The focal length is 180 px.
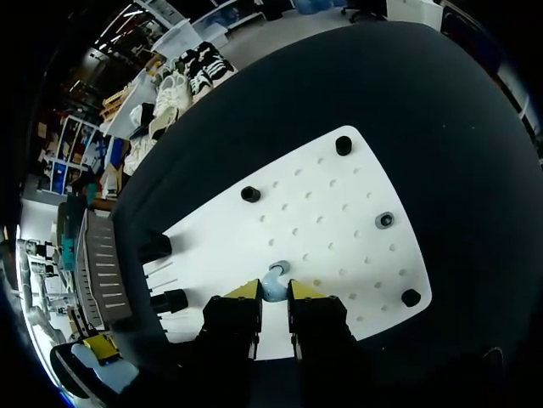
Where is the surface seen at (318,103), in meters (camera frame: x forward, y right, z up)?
(0.144, 0.041, 0.105)

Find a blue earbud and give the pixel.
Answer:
[273,277]

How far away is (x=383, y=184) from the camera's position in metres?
0.111

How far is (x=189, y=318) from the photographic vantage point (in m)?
0.158

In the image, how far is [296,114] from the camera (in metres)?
0.150

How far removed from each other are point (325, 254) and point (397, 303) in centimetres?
6.9

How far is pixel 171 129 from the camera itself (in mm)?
226

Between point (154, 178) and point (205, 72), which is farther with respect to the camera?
point (205, 72)

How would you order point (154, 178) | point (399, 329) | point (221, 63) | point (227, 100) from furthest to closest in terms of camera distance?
point (221, 63) → point (154, 178) → point (227, 100) → point (399, 329)

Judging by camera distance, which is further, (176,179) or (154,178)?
(154,178)

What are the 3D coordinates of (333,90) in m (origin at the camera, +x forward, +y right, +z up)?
(0.140, 0.057, 0.122)

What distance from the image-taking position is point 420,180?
106mm

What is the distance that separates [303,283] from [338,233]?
0.044 m

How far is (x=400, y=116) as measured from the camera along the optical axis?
0.115 metres

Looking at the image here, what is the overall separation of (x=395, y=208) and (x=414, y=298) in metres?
0.066

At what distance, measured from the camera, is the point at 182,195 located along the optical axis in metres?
0.189

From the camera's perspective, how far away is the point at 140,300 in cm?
21.2

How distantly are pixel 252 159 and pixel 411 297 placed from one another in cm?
17.4
